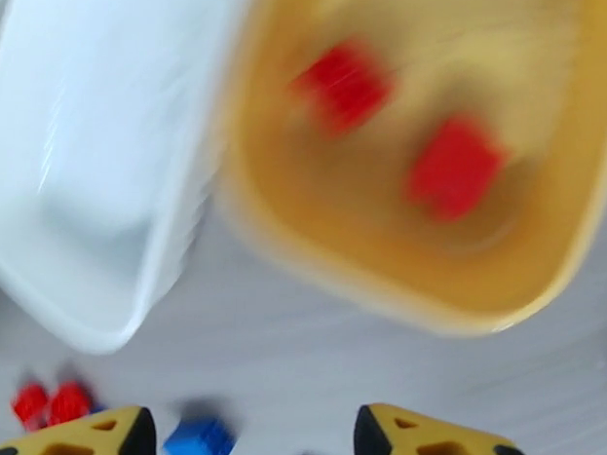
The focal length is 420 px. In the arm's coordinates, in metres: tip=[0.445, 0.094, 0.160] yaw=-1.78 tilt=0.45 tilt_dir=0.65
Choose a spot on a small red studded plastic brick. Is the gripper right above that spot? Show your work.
Small red studded plastic brick: pixel (29, 405)
Spot straight below the gripper: (355, 265)
Offset right in the picture ≈ -0.308 m
Offset up in the picture ≈ -0.183 m
Picture right, in the arm's axes = (cos(yaw), sin(yaw)) = (cos(-1.78), sin(-1.78)) = (-0.208, -0.978)
Picture up, in the arm's axes = (-sin(yaw), cos(yaw)) = (0.978, -0.208)
Move = offset right · picture right + offset up · picture up = -0.308 · (-0.208, -0.978) + (-0.183) · (0.978, -0.208) = (-0.115, 0.339) m
Target = tip + move = (0.445, 0.094) + (-0.115, 0.339) = (0.330, 0.433) m
Length of the move = √((-0.115)² + 0.339²) = 0.358 m
Lined up (within 0.02 m)? 0.358 ≥ 0.02, so no
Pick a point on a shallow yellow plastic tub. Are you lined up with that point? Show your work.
Shallow yellow plastic tub: pixel (509, 24)
Spot straight below the gripper: (355, 265)
Offset right in the picture ≈ 0.087 m
Offset up in the picture ≈ 0.135 m
Picture right, in the arm's axes = (cos(yaw), sin(yaw)) = (cos(-1.78), sin(-1.78)) = (-0.208, -0.978)
Picture up, in the arm's axes = (-sin(yaw), cos(yaw)) = (0.978, -0.208)
Move = offset right · picture right + offset up · picture up = 0.087 · (-0.208, -0.978) + 0.135 · (0.978, -0.208) = (0.114, -0.113) m
Target = tip + move = (0.445, 0.094) + (0.114, -0.113) = (0.559, -0.019) m
Length of the move = √(0.114² + (-0.113)²) = 0.161 m
Lined up (within 0.02 m)? 0.161 ≥ 0.02, so no
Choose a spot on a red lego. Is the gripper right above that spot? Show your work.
Red lego: pixel (457, 169)
Spot straight below the gripper: (355, 265)
Offset right in the picture ≈ 0.050 m
Offset up in the picture ≈ 0.057 m
Picture right, in the arm's axes = (cos(yaw), sin(yaw)) = (cos(-1.78), sin(-1.78)) = (-0.208, -0.978)
Picture up, in the arm's axes = (-sin(yaw), cos(yaw)) = (0.978, -0.208)
Move = offset right · picture right + offset up · picture up = 0.050 · (-0.208, -0.978) + 0.057 · (0.978, -0.208) = (0.045, -0.061) m
Target = tip + move = (0.445, 0.094) + (0.045, -0.061) = (0.490, 0.033) m
Length of the move = √(0.045² + (-0.061)²) = 0.076 m
Lined up (within 0.02 m)? 0.076 ≥ 0.02, so no
